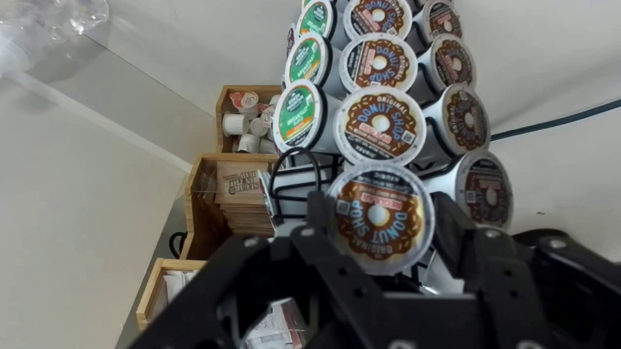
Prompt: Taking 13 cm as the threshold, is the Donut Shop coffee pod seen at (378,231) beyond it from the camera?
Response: Yes

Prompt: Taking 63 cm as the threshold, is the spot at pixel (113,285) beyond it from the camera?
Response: No

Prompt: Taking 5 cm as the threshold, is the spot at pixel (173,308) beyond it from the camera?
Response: Yes

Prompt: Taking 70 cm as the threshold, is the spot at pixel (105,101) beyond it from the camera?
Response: No

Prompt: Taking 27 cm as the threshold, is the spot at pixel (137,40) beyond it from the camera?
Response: Yes

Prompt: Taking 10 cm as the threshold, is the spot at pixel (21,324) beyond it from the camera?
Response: Yes

